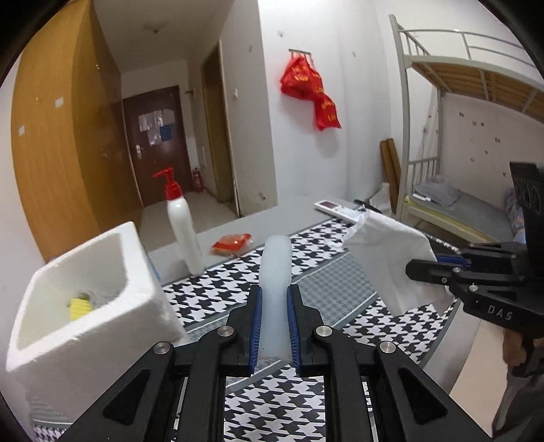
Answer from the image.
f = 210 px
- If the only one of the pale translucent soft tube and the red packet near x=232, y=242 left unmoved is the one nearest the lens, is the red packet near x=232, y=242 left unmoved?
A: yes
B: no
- B
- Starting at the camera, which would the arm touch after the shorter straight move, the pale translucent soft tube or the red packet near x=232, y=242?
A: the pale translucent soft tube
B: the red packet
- A
